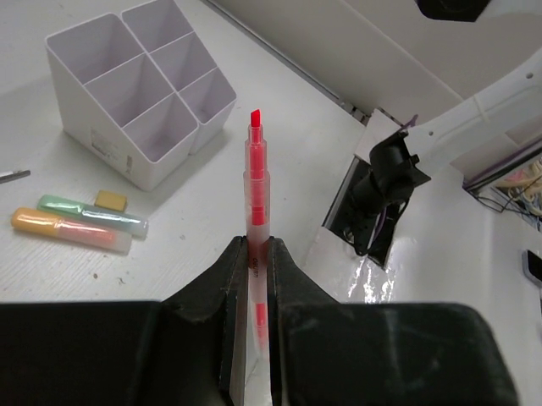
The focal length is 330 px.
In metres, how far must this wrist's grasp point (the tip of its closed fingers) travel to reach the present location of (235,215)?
0.33

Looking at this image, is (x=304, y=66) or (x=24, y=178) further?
(x=304, y=66)

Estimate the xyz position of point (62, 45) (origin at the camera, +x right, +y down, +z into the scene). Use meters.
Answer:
(-0.220, -0.169, 0.341)

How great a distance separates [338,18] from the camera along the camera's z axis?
0.67m

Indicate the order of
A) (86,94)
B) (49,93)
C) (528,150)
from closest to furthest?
1. (86,94)
2. (49,93)
3. (528,150)

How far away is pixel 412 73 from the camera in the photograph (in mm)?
687

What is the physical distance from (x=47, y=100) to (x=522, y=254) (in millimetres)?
952

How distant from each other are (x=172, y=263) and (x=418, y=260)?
16.78 inches

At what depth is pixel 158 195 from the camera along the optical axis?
441mm

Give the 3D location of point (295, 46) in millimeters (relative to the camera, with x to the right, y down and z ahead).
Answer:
(49, -366, 749)

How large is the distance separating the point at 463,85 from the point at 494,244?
1.133ft

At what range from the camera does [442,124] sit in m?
0.44

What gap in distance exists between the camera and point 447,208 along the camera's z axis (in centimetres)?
70.4

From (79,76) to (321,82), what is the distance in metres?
0.54

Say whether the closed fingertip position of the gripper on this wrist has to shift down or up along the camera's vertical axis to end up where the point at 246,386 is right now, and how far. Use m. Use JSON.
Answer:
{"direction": "down", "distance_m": 0.186}

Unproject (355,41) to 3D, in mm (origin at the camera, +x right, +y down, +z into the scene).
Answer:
(171, -350, 689)

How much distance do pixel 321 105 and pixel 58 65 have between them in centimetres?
49.1

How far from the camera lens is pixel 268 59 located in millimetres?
698

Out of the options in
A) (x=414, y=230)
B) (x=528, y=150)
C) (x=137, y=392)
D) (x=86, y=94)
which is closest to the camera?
(x=137, y=392)

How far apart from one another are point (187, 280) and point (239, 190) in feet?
0.52

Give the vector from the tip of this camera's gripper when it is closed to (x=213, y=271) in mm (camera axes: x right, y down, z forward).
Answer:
(-12, 3, -48)

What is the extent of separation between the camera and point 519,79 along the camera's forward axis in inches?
14.93

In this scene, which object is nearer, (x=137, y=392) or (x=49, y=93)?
(x=137, y=392)

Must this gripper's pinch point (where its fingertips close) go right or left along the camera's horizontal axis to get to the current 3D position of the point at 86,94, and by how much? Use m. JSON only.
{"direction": "left", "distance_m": 0.189}

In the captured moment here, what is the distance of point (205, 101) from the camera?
51.8cm

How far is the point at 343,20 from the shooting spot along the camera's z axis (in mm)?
671
